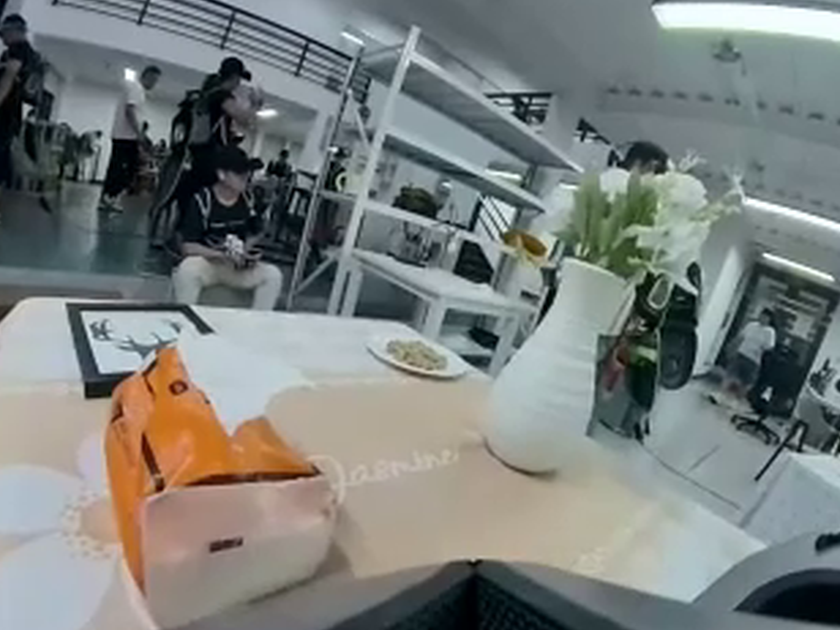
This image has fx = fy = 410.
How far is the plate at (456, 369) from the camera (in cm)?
61.1
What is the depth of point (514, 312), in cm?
202.2
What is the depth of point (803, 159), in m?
2.891
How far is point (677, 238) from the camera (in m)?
0.294
